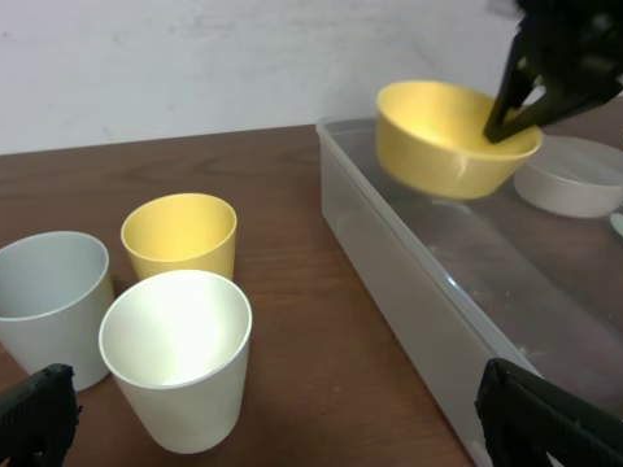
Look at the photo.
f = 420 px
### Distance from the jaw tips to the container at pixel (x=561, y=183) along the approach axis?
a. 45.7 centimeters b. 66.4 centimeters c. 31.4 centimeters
c.

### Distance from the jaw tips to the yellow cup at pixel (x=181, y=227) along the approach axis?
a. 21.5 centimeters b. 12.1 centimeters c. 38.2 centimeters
a.

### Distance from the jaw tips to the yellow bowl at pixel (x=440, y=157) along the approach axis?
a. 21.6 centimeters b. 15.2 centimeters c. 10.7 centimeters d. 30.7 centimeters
a.

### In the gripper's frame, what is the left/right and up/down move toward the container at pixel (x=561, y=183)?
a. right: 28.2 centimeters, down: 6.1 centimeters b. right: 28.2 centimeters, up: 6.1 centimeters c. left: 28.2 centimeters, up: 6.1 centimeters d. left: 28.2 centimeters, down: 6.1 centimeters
a.

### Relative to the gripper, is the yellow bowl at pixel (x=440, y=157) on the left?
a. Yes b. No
b.

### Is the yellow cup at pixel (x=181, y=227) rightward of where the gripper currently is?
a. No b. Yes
a.

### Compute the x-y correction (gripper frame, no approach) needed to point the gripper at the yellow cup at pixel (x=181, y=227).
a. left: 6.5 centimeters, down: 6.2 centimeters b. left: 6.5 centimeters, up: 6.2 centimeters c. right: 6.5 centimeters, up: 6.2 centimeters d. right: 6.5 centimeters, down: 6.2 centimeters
a.

